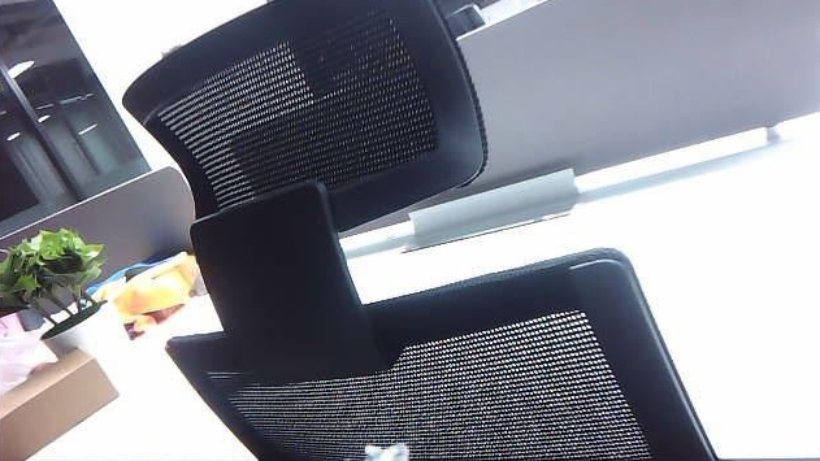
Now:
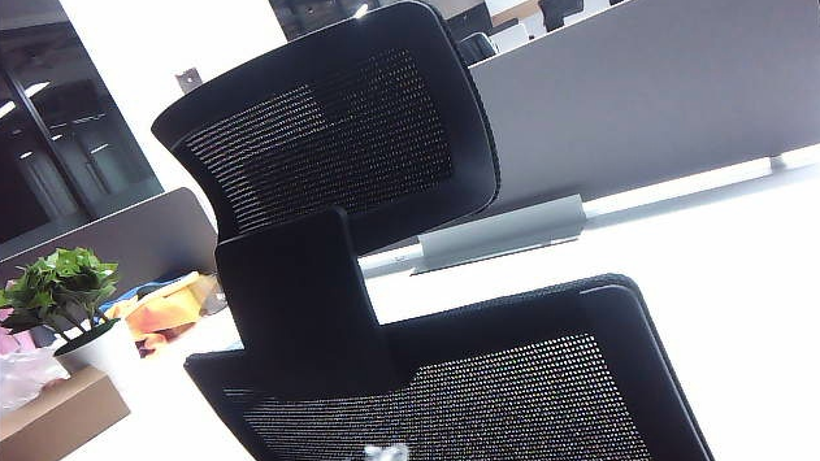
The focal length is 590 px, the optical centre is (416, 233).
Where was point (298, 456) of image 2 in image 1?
[285, 438]
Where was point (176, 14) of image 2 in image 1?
out of view
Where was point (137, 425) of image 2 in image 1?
[126, 407]
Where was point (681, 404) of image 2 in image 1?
[674, 380]
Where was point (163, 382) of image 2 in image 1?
[151, 364]
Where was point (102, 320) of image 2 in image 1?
[89, 302]
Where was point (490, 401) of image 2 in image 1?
[479, 381]
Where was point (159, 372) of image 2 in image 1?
[147, 354]
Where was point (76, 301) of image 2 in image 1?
[61, 284]
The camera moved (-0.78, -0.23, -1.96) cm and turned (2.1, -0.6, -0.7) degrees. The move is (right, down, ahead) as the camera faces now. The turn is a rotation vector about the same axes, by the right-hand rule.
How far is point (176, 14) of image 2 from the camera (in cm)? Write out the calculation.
In image 1: out of view, so can't triangulate
Estimated depth ≈ 373.9 cm
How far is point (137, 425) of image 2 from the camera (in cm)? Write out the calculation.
In image 1: (126, 407)
Lens distortion: small
With the camera's turn undone = (126, 407) rotated by (-2.1, 0.6, 0.7) degrees = (128, 426)
Disparity in x = 128 - 137 = -9 px, too small to triangulate
Estimated depth ≈ 120.7 cm
